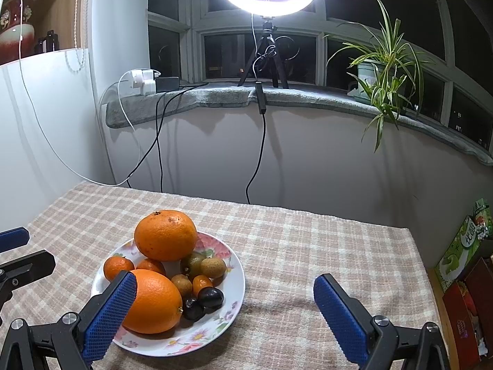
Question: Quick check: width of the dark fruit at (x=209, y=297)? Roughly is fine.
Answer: 3 cm

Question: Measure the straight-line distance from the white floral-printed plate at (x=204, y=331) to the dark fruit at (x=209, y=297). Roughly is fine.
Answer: 4 cm

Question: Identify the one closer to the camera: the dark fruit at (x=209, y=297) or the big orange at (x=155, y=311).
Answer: the big orange

